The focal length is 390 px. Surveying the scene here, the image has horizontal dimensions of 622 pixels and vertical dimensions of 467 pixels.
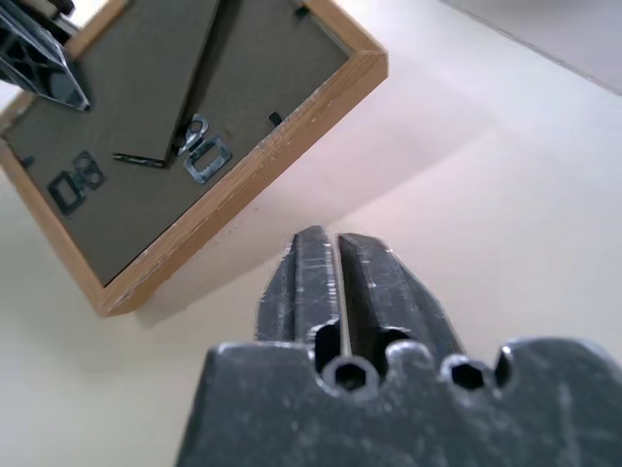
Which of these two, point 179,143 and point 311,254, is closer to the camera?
point 311,254

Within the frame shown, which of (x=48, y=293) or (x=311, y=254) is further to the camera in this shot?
(x=48, y=293)

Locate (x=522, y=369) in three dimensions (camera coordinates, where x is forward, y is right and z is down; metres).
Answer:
(0.051, 0.029, 0.018)

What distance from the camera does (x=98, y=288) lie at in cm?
16.6

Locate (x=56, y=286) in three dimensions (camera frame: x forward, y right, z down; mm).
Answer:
(193, -127, 27)

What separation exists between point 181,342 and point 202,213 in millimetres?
58

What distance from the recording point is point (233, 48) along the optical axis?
16.2 cm

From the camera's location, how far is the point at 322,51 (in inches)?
5.85

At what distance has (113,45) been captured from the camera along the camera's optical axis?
182mm

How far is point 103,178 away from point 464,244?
163 mm

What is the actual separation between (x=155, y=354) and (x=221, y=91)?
11.6cm

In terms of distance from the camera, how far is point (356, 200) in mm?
184

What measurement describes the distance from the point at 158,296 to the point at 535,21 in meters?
0.269

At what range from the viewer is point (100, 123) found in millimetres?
178

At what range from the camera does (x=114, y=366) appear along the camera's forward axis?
165 millimetres

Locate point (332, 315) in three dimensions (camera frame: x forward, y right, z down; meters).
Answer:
(0.066, 0.005, 0.014)

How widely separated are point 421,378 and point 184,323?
0.139 metres

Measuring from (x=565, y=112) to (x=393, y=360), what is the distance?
0.648 ft

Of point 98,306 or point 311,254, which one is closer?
point 311,254

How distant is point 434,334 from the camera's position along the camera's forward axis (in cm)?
6.5

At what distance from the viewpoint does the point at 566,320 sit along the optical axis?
0.140 meters
